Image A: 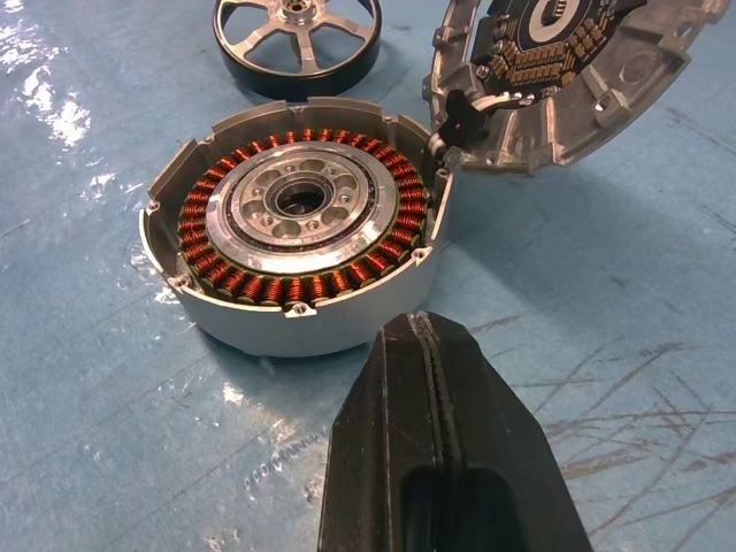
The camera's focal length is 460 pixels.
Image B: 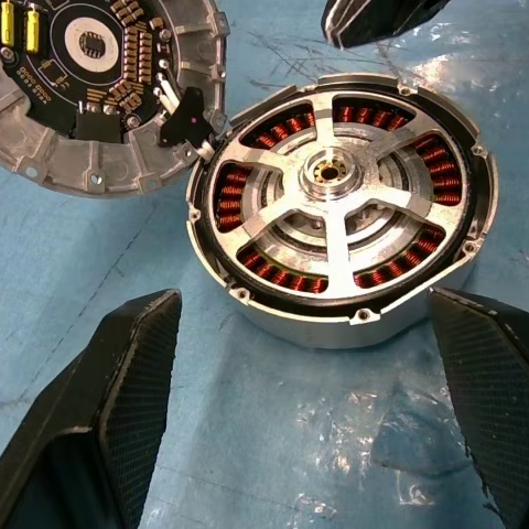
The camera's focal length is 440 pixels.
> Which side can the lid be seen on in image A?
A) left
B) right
B)
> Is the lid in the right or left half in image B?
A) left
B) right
A)
